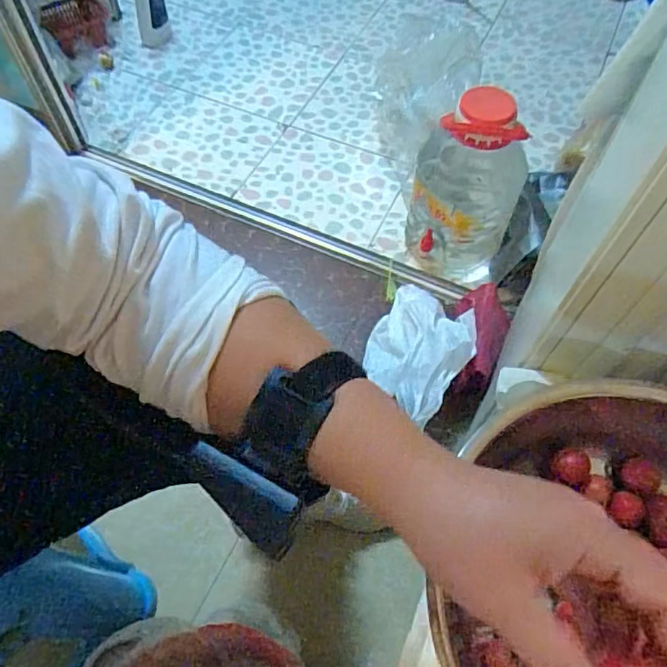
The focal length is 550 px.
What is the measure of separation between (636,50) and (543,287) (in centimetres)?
37.7

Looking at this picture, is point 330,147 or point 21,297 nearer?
point 21,297

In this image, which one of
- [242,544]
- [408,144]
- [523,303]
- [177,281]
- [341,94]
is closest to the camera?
[177,281]

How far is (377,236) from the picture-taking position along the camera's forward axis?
1019 millimetres

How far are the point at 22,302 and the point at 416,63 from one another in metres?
1.034

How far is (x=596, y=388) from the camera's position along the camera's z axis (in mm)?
420

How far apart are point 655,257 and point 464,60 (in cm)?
81.2

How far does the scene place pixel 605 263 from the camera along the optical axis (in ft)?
1.305

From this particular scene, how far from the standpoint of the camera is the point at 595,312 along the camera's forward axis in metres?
0.432

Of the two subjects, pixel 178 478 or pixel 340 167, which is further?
pixel 340 167

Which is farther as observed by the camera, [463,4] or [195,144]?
[463,4]

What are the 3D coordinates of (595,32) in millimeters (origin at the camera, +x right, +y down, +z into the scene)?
(658, -754, 1372)

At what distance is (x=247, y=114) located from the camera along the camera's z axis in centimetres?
115.2

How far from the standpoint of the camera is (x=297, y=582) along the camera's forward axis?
69.8cm

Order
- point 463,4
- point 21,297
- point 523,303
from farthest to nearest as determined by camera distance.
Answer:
point 463,4 → point 523,303 → point 21,297

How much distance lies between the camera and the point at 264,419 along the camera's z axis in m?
0.275

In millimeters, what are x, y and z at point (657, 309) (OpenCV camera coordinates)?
(238, -18, 403)

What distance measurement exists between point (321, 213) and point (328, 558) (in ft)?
2.021

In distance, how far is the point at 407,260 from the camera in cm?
99.7

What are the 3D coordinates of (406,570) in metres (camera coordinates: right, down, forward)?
(0.091, 0.299, 0.690)

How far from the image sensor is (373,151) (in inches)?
44.37

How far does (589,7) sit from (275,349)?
1574mm

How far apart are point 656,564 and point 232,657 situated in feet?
1.270
